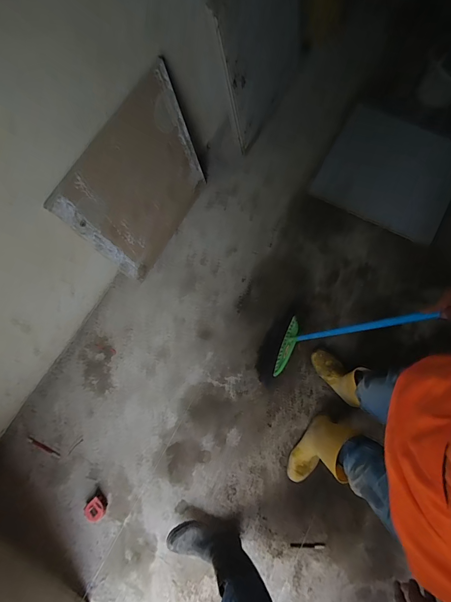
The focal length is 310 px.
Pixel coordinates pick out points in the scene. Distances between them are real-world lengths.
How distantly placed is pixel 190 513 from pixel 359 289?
1156 millimetres

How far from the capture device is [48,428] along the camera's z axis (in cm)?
127.1

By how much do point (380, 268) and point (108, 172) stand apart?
1191 mm

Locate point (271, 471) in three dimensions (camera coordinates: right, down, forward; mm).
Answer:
(181, 666, 1220)

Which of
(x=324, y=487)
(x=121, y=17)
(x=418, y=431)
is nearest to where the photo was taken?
(x=418, y=431)

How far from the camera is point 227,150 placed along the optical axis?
155.4 cm

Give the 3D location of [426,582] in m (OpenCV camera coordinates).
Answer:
(0.305, 0.426, 0.475)

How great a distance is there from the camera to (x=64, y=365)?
132.4cm

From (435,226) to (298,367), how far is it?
1361 millimetres

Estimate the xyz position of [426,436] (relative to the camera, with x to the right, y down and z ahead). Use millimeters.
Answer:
(300, 201, 467)

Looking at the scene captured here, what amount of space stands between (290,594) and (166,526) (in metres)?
0.493

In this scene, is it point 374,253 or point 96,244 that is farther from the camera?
point 374,253

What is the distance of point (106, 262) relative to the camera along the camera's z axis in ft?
3.857

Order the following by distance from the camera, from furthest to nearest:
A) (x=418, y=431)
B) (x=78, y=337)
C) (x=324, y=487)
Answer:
(x=78, y=337)
(x=324, y=487)
(x=418, y=431)

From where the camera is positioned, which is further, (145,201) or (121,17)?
(145,201)

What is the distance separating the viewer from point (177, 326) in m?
1.354

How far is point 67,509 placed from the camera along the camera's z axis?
1.211 m

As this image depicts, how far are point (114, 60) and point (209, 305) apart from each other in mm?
887

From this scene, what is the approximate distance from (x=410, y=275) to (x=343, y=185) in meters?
0.803

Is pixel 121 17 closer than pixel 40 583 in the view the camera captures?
Yes

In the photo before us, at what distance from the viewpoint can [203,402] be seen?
4.214ft

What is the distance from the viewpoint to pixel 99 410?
1.291 metres

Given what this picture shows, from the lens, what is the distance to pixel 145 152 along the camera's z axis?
3.600 feet
